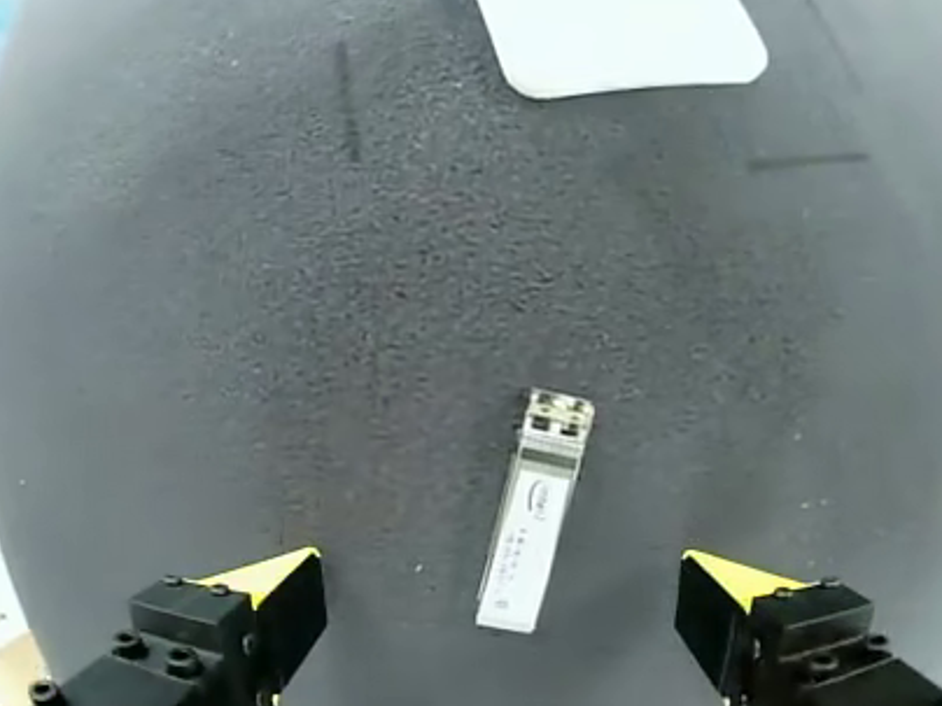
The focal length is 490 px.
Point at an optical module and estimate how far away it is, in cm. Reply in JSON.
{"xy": [530, 506], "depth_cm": 10.5}
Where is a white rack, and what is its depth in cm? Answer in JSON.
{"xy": [628, 22], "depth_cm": 10.8}
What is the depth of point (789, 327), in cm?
11.4
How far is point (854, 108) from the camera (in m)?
0.114
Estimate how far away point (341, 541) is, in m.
0.112
